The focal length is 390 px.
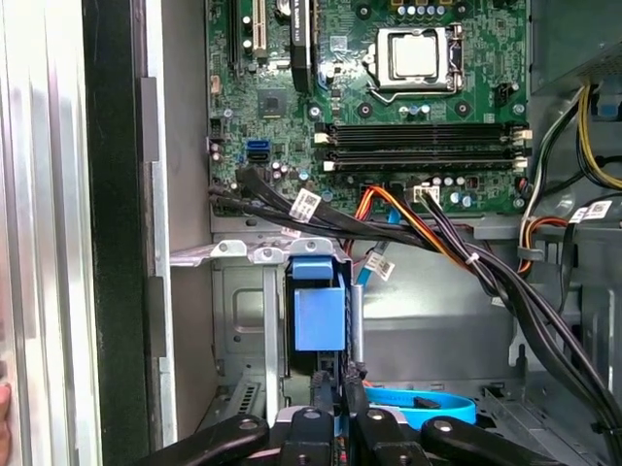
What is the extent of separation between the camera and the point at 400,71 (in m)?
0.29

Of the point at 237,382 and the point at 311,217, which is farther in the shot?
the point at 237,382

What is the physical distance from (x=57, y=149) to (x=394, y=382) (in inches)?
13.39

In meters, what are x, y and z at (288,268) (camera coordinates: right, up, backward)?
(-0.010, -0.013, -0.163)

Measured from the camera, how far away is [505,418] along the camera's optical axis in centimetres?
27.2

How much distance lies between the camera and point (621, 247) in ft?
0.69

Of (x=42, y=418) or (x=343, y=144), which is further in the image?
(x=42, y=418)

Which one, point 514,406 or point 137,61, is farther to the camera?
point 514,406

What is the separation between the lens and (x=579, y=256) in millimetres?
240

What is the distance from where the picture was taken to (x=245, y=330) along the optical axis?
31.6cm

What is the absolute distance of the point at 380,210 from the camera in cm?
29.7

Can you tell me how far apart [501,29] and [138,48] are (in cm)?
27.4

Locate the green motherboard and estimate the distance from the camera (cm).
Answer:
(293, 97), 29.4 cm

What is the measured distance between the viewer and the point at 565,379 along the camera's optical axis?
0.640 ft

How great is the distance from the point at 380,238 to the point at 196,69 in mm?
176

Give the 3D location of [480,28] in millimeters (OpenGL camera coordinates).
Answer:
(130, 160, -292)

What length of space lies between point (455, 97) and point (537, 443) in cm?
24.5

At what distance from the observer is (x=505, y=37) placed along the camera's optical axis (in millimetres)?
293

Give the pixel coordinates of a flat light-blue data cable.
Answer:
[428, 406]
